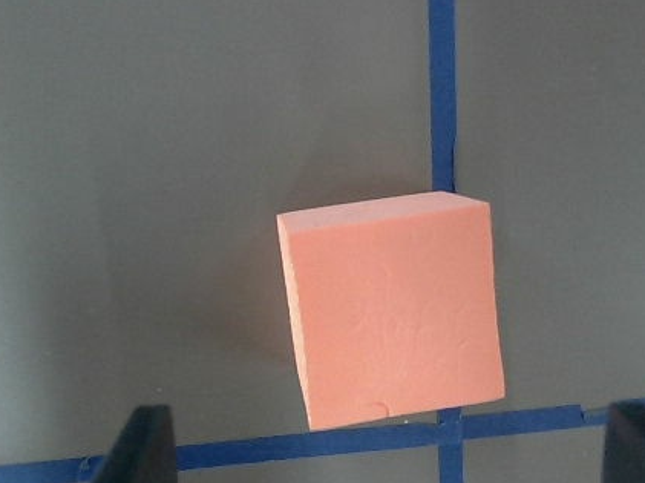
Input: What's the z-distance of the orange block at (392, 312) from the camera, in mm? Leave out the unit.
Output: 213
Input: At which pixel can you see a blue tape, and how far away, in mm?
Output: (442, 37), 262 mm
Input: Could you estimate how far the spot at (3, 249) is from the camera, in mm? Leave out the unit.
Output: 258
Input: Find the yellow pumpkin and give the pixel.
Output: not in the image
